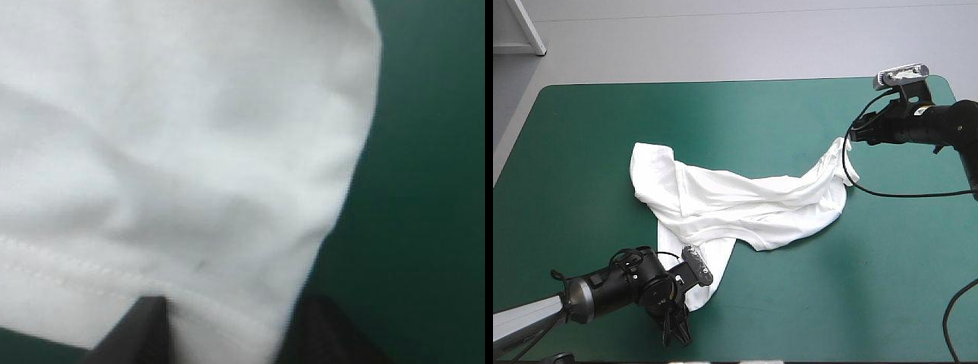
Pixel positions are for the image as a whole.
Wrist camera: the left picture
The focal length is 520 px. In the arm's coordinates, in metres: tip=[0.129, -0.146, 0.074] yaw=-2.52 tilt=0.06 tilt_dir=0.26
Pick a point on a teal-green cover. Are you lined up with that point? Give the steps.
Teal-green cover: at (467, 180)
Where the gripper would land: (240, 331)
Error right in the picture ≈ 0.045 m
Error up in the picture ≈ 0.038 m
Picture right, in the arm's axes = (cos(yaw), sin(yaw)) = (cos(-2.52), sin(-2.52)) = (-0.813, -0.582)
Picture up, in the arm's axes = (-sin(yaw), cos(yaw)) = (0.582, -0.813)
Move = error right × picture right + error up × picture up = 0.045 × (-0.813, -0.582) + 0.038 × (0.582, -0.813) = (-0.014, -0.057) m
Goal = tip + move = (0.129, -0.146) + (-0.014, -0.057) = (0.115, -0.203) m
Distance to move = √((-0.014)² + (-0.057)²) = 0.059 m
Lined up (within 0.02 m)? 0.059 ≥ 0.02, so no
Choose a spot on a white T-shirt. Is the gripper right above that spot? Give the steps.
White T-shirt: at (113, 159)
Where the gripper would land: (240, 331)
Error right in the picture ≈ -0.025 m
Error up in the picture ≈ 0.042 m
Picture right, in the arm's axes = (cos(yaw), sin(yaw)) = (cos(-2.52), sin(-2.52)) = (-0.813, -0.582)
Picture up, in the arm's axes = (-sin(yaw), cos(yaw)) = (0.582, -0.813)
Move = error right × picture right + error up × picture up = -0.025 × (-0.813, -0.582) + 0.042 × (0.582, -0.813) = (0.045, -0.020) m
Goal = tip + move = (0.129, -0.146) + (0.045, -0.020) = (0.174, -0.166) m
Distance to move = √(0.045² + (-0.020)²) = 0.049 m
Lined up (within 0.02 m)? 0.049 ≥ 0.02, so no
